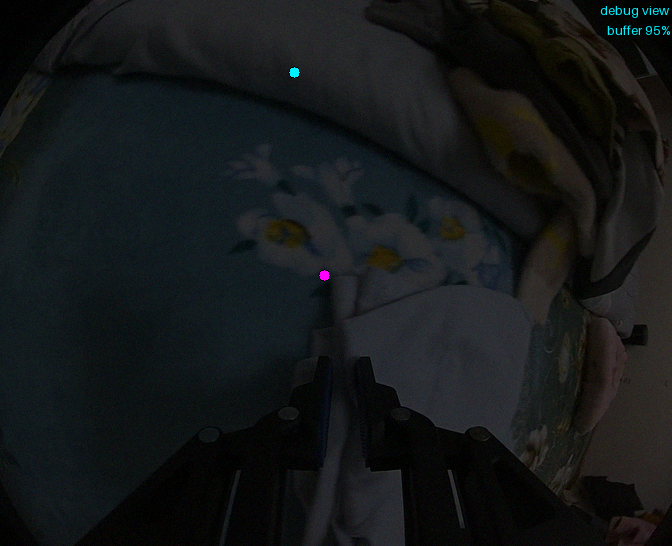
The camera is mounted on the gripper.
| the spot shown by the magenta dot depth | 6 inches |
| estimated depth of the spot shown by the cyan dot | 4 inches |
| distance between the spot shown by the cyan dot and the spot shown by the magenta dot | 5 inches |
